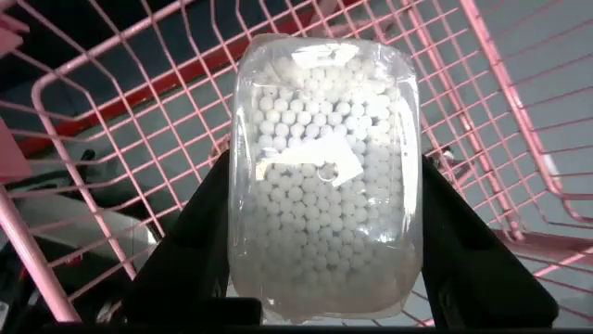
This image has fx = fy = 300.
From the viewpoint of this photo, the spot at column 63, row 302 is 16.1 cm away.
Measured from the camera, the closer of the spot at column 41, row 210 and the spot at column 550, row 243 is the spot at column 550, row 243.
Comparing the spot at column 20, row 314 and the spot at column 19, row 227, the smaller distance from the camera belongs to the spot at column 19, row 227.
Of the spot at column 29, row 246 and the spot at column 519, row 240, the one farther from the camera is the spot at column 519, row 240.
